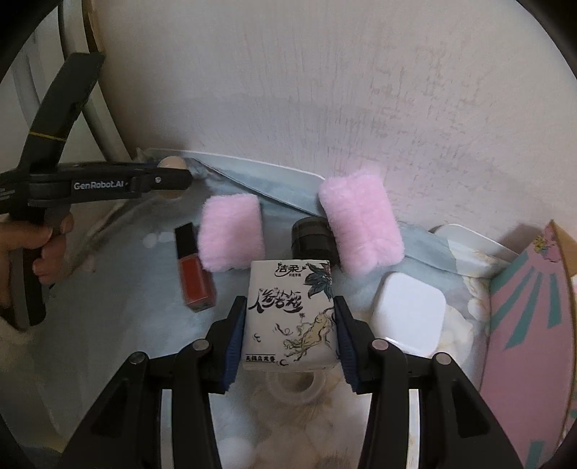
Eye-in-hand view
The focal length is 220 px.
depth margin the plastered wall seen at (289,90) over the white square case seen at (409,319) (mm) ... 23
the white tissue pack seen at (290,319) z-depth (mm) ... 101
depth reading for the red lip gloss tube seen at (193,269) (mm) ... 155
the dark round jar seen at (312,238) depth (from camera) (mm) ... 155
